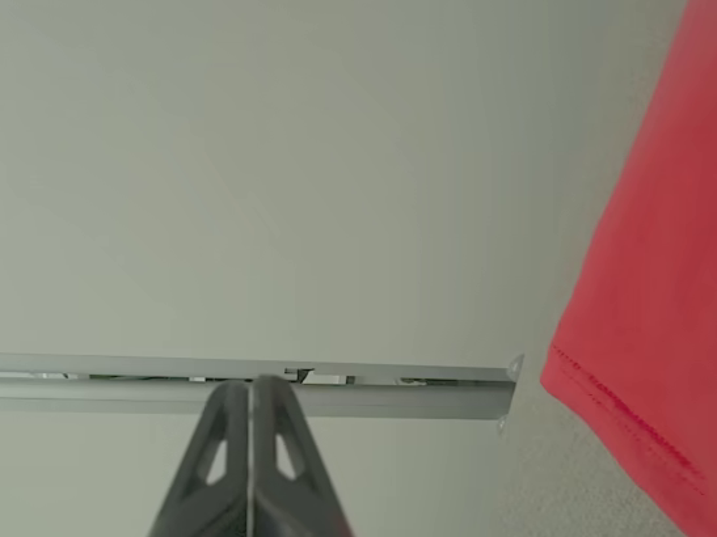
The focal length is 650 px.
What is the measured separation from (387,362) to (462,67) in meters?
0.322

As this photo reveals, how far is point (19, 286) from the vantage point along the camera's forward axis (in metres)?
0.679

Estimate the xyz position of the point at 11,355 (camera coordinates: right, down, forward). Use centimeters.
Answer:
(-41.8, 10.1, 71.4)

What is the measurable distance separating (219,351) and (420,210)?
27.5cm

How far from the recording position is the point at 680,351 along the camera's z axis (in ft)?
0.622

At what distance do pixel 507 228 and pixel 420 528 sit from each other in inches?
16.61

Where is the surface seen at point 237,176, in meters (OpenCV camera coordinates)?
(-0.124, -0.095, 0.654)

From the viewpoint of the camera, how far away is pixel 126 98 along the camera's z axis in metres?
0.613

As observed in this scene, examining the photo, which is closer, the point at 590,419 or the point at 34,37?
the point at 590,419

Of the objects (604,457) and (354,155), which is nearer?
(604,457)

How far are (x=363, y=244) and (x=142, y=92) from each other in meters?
0.269

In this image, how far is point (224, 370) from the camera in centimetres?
73.0

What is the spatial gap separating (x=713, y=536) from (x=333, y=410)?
24.17 inches

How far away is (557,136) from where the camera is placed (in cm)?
66.9

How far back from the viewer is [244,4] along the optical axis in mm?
591

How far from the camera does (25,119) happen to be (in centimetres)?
60.9

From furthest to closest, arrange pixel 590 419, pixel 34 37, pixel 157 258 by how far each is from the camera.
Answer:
pixel 157 258, pixel 34 37, pixel 590 419

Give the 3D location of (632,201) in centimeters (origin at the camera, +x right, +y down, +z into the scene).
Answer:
(8.1, -2.0, 21.6)

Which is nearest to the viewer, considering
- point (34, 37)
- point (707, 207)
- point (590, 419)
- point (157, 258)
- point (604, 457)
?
point (707, 207)

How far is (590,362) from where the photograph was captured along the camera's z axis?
23.7 centimetres

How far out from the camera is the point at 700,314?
18.2 cm

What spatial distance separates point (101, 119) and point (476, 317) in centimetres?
44.8

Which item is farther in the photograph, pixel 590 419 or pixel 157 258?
pixel 157 258
